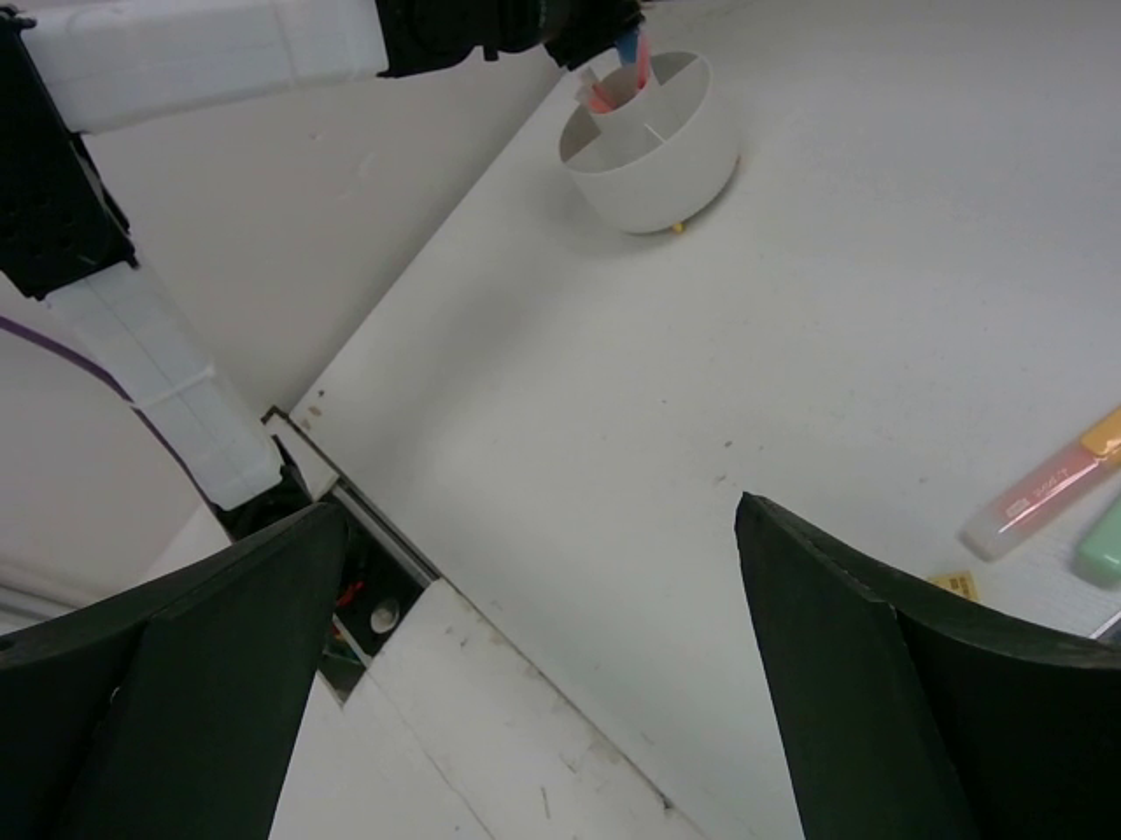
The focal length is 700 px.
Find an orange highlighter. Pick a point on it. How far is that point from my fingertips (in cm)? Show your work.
Where the fingertips would meet: pixel (539, 514), depth ≈ 14.9 cm
Orange highlighter: pixel (1083, 462), depth ≈ 36.1 cm
Ahead = object depth − fingertip depth = 36.1 − 14.9 = 21.2 cm
Right of the fingertips ≈ 27.9 cm
Down from the fingertips ≈ 0.1 cm
Straight-line distance = √(ahead² + right² + down²) = √(21.2² + 27.9² + 0.1²) = 35.0 cm
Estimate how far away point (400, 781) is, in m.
0.49
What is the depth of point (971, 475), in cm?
39.6
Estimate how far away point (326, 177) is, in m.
0.79
